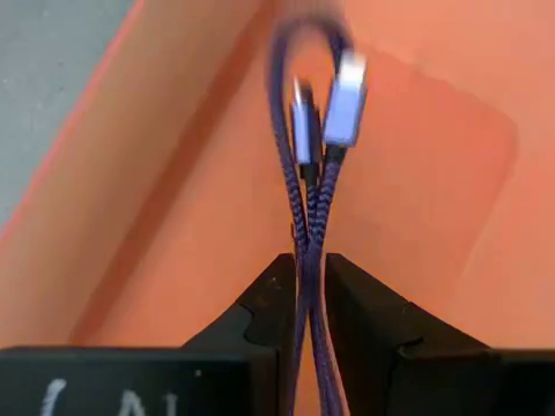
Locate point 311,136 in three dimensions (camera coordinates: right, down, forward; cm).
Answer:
(1.0, -2.0, 10.8)

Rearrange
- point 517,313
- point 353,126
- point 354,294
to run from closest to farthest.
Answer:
point 354,294, point 353,126, point 517,313

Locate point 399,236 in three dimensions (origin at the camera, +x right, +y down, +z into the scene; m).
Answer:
(0.044, 0.010, 0.136)

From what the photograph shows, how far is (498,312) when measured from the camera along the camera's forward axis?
0.13m

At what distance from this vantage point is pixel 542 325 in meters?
0.13

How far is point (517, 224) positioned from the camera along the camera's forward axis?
13.5 cm

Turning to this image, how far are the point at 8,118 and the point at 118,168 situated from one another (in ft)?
0.17

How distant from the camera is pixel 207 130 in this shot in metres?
0.14

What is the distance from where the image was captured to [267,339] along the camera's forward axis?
2.40 inches

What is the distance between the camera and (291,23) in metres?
0.14

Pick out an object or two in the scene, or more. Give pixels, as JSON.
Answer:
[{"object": "purple-blue cable", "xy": [309, 173]}]

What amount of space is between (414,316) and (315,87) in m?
0.10

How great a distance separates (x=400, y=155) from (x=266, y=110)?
52 mm

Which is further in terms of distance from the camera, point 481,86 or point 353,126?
point 481,86

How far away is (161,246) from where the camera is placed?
0.14 metres

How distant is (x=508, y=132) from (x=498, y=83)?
0.061 ft

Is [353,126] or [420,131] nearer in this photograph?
[353,126]

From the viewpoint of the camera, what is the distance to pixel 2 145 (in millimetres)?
147
